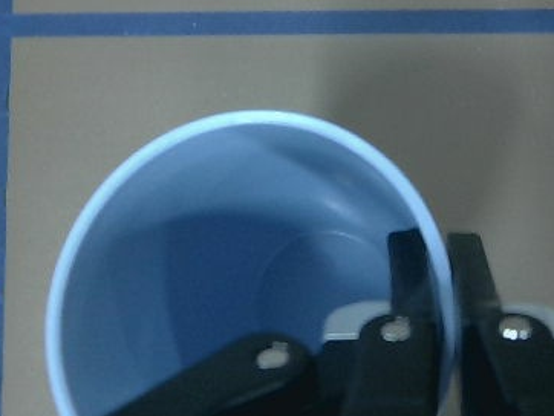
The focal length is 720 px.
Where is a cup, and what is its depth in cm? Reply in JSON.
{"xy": [245, 224], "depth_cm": 20.8}
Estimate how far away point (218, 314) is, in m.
0.204
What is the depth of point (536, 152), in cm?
28.5
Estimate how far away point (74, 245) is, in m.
0.152
